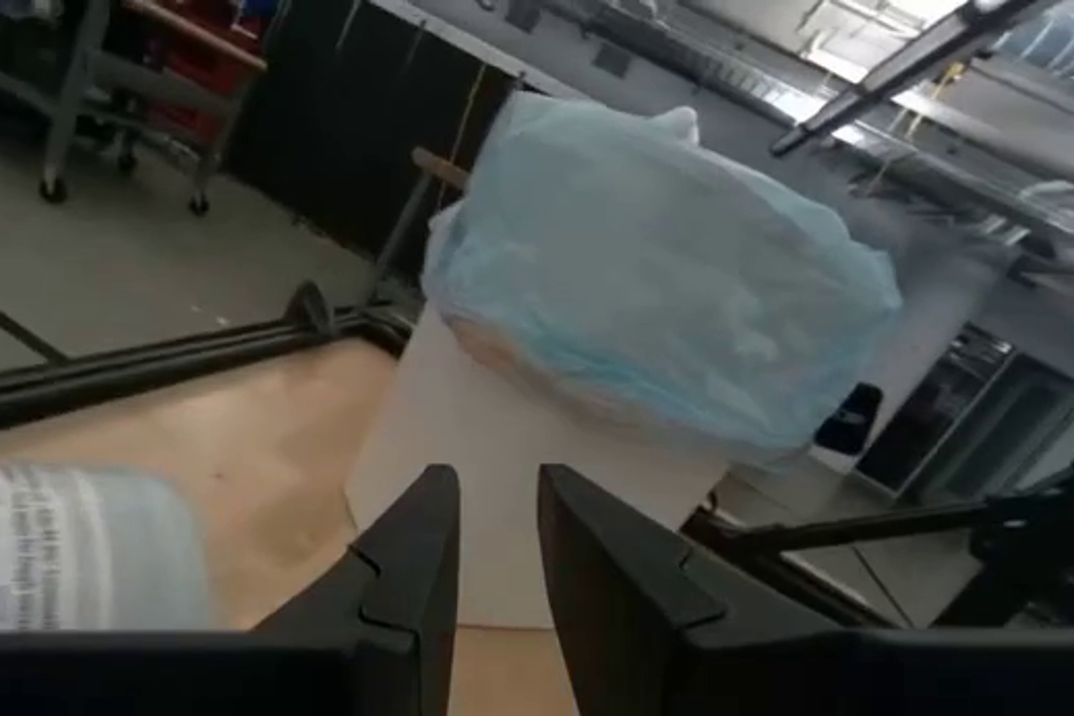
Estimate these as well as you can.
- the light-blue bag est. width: 13.3 cm
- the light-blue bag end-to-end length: 23.8 cm
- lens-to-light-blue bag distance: 32.4 cm
